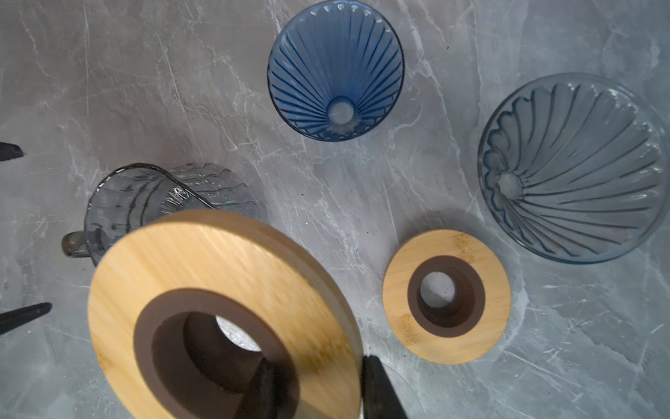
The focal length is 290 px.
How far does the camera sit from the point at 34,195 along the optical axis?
0.977ft

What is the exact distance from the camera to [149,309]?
92 millimetres

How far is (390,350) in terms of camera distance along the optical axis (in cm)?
26.0

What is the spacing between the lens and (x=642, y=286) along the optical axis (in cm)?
24.8

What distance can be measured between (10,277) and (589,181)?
1.757 feet

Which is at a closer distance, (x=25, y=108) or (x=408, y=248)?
(x=408, y=248)

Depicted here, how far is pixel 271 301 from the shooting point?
8.1 centimetres

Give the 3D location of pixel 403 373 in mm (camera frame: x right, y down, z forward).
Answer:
(60, 136, 258)

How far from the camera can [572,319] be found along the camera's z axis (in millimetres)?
250

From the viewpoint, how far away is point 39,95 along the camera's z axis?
0.305 metres

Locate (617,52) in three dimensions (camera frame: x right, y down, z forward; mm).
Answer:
(251, -131, 262)

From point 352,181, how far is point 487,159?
0.387ft

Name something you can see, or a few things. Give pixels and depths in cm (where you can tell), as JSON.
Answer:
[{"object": "small wooden ring", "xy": [446, 296]}, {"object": "large wooden ring", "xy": [211, 278]}, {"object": "grey dripper", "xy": [573, 167], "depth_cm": 21.5}]

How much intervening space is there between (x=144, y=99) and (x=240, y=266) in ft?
0.988

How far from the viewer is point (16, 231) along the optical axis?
0.974ft

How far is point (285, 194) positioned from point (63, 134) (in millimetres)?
251

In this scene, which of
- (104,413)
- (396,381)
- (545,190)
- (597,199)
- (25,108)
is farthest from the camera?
(25,108)

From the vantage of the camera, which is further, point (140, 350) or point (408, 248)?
point (408, 248)
